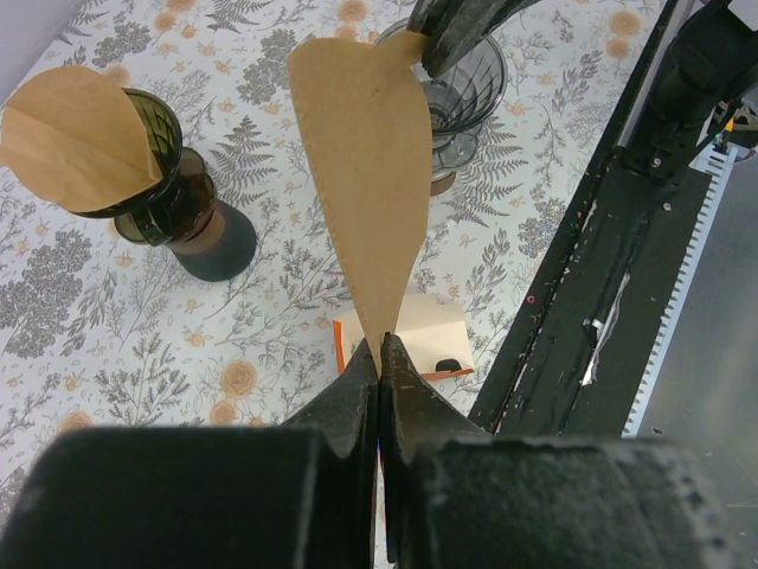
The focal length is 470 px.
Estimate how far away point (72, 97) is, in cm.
32.1
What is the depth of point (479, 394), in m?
0.486
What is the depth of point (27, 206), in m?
0.562
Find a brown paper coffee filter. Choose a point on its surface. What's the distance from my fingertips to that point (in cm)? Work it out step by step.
Where the fingertips would meet: pixel (379, 347), depth ≈ 14.9 cm
Brown paper coffee filter: pixel (75, 147), depth ≈ 34.9 cm
Ahead = object depth − fingertip depth = 34.9 − 14.9 = 20.0 cm
Right of the fingertips ≈ -23.4 cm
Down from the fingertips ≈ -12.5 cm
Straight-line distance = √(ahead² + right² + down²) = √(20.0² + (-23.4)² + (-12.5)²) = 33.2 cm
